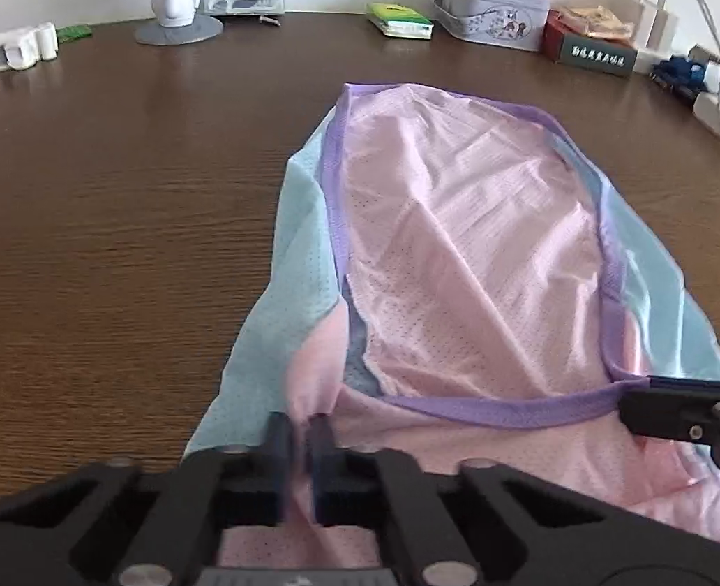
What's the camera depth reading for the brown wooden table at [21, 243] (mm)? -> 225 millimeters
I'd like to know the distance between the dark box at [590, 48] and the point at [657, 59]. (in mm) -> 127 millimeters
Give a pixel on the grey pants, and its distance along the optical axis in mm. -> grey pants not found
